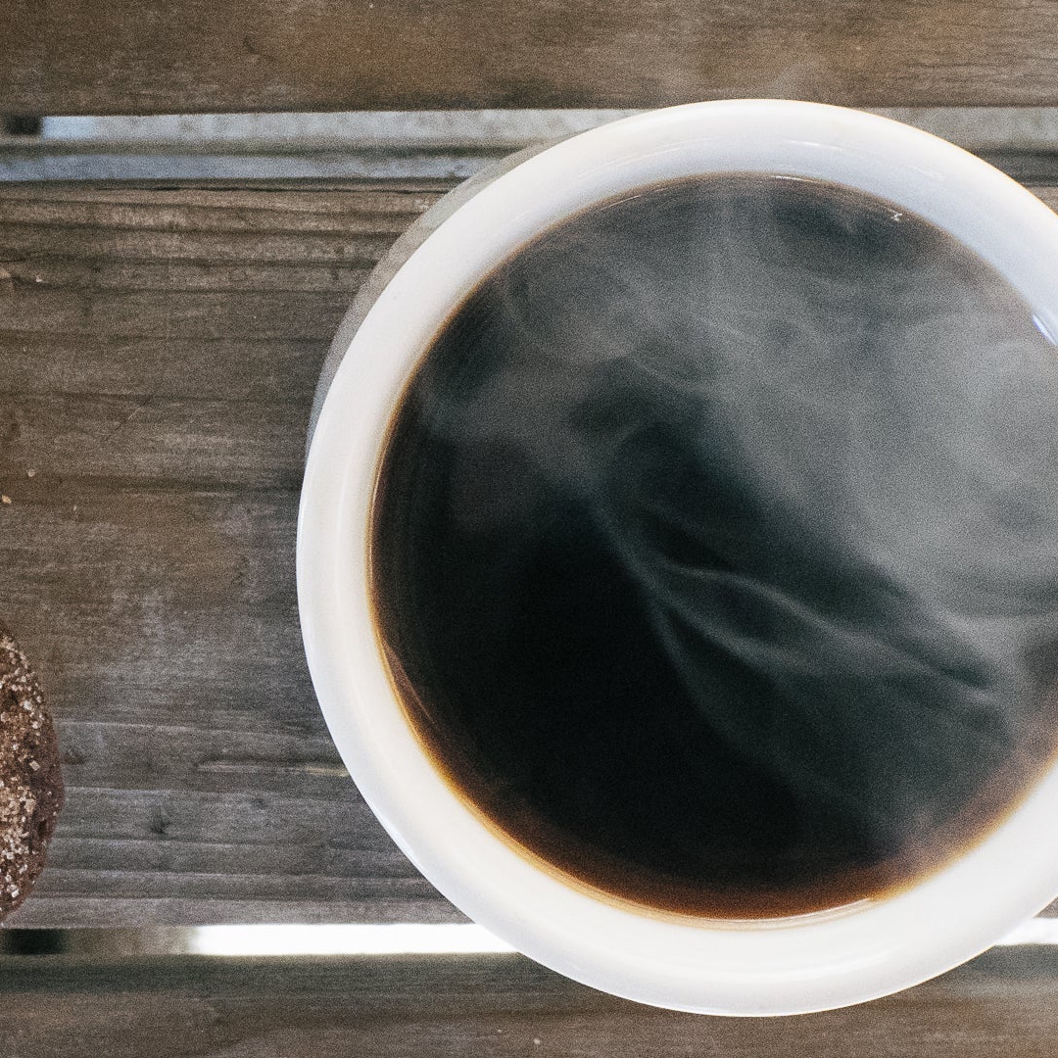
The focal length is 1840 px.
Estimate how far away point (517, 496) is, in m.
0.20
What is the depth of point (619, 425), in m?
0.20
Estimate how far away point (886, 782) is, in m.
0.20
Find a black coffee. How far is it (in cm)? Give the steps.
Location: (742, 546)
Endpoints: (726, 175), (757, 916)
Size in the image = sqrt((757 - 726)^2 + (916 - 175)^2) = 742 px
Physical size: about 7.9 cm
Depth = focal length * physical size / size in the image = 1840 * 7.9 / 742 = 19.6 cm
